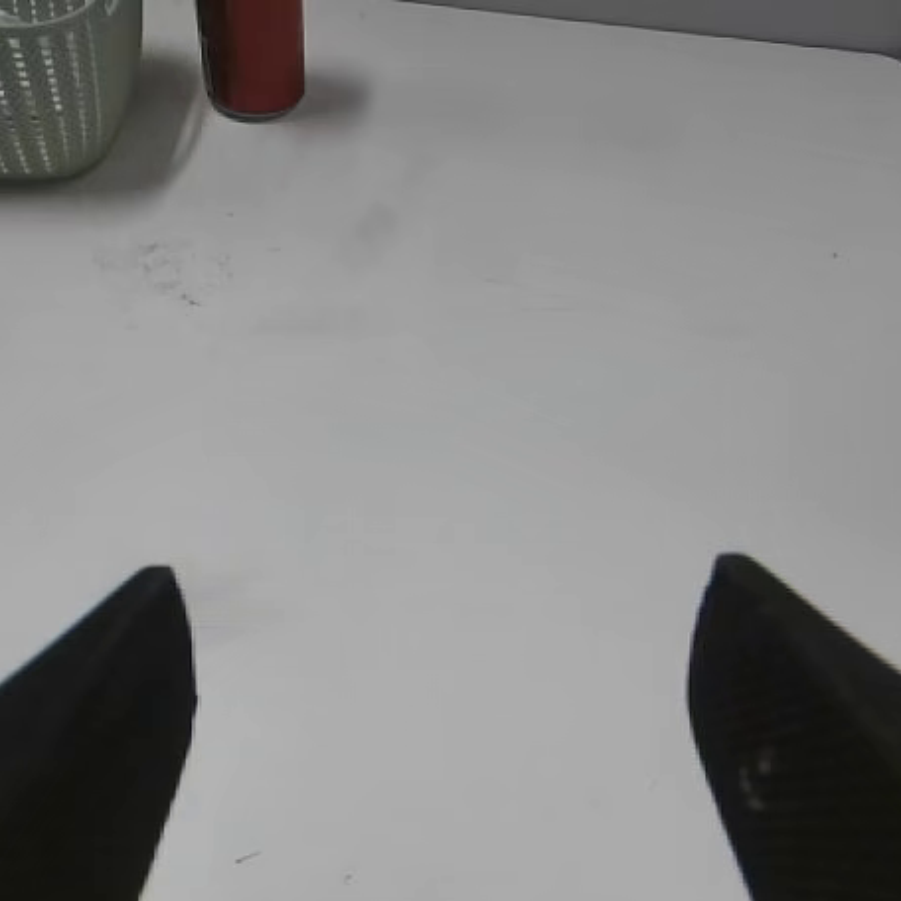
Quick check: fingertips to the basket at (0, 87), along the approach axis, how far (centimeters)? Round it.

36 centimeters.

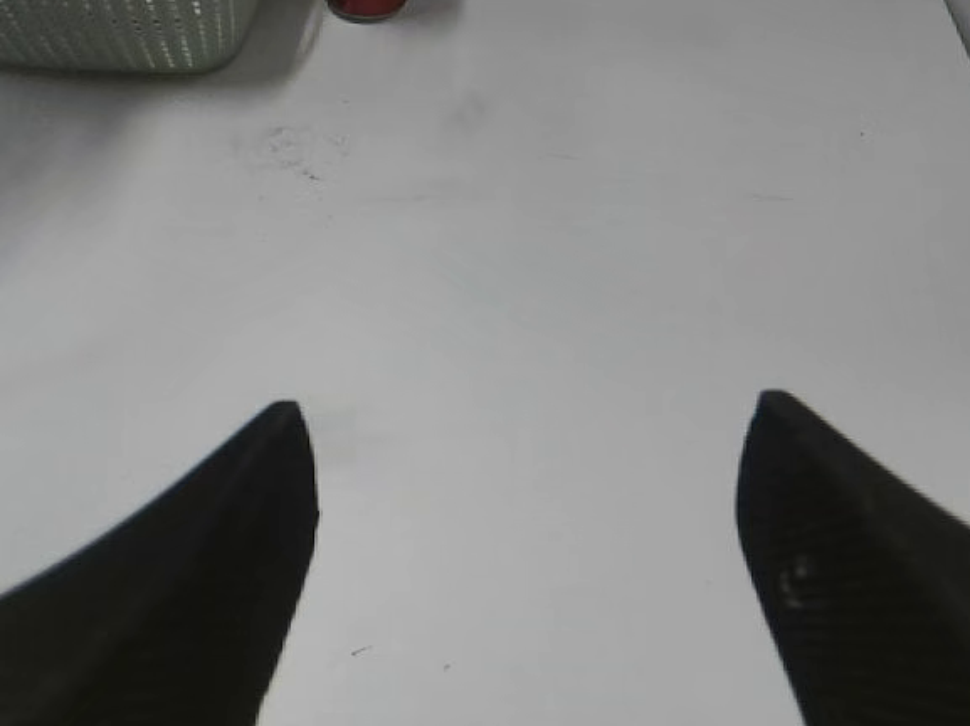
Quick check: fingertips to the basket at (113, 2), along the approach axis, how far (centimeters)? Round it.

36 centimeters.

